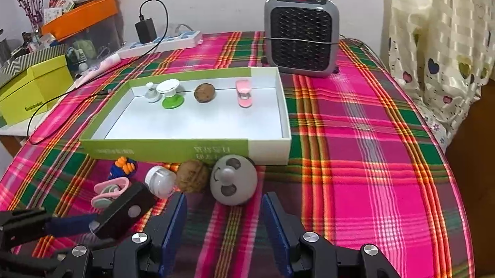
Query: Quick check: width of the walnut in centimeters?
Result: 3 centimeters
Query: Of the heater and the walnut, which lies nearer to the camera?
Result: the walnut
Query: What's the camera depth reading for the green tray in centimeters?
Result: 19 centimeters
